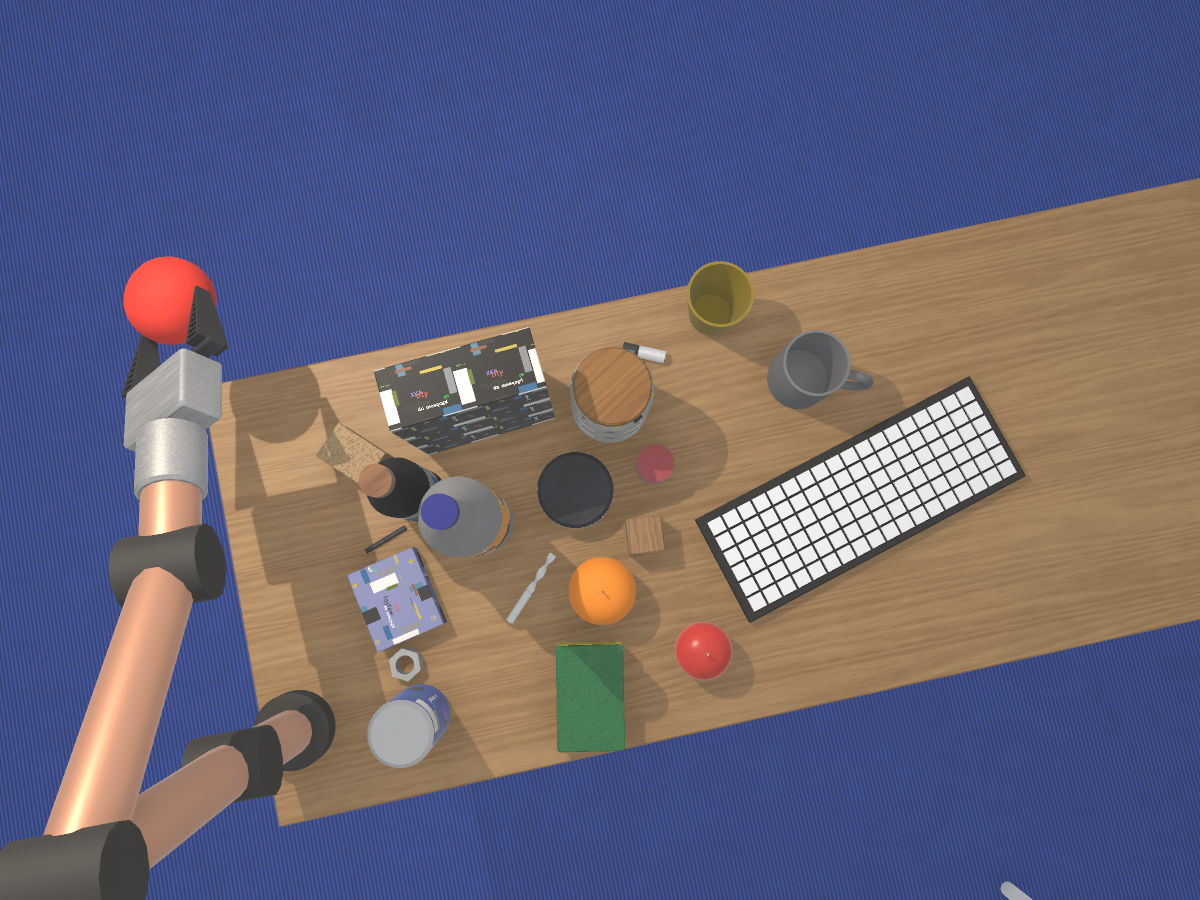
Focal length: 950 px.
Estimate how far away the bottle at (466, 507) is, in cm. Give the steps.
Real size ≈ 7.3 cm
Edge pixels: (466, 477), (466, 556)
Size in pixels = 556 - 477 = 79 px
Distance from the camera = focal length · real size / size in pixels = 950 · 7.3 / 79 = 87.8 cm
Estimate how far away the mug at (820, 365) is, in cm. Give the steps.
Real size ≈ 9.3 cm
Edge pixels: (767, 382), (849, 356)
Size in pixels = √((849 - 767)² + (382 - 356)²) = 86 px
Distance from the camera = focal length · real size / size in pixels = 950 · 9.3 / 86 = 102.7 cm
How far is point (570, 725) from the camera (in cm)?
102.4
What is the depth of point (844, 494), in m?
1.075
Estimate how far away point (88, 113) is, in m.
2.086
